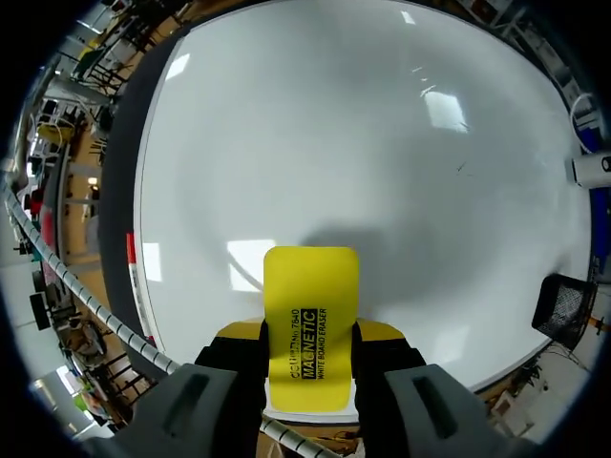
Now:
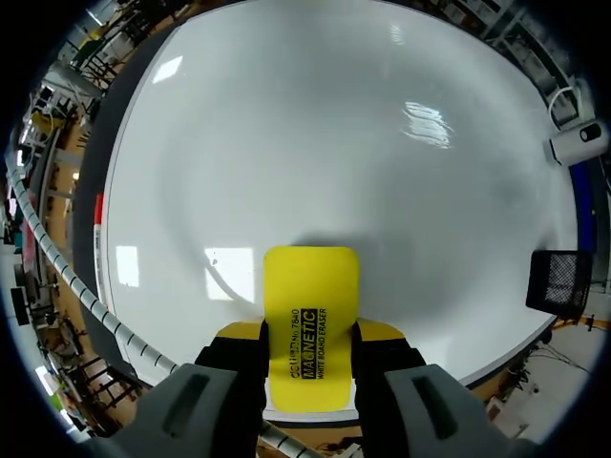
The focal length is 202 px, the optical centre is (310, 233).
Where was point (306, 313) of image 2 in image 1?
moved
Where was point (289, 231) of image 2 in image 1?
hidden
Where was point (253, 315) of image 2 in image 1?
hidden
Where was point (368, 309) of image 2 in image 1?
hidden
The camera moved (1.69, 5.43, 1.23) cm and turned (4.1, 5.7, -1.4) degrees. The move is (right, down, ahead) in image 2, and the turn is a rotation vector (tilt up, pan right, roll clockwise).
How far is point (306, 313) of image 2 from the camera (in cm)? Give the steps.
Same point in image 1: it moved, so can't triangulate
Depth by eye ≈ 9.0 cm
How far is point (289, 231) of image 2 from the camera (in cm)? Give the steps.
Same point in image 1: hidden, so can't triangulate
Depth by eye ≈ 13.4 cm
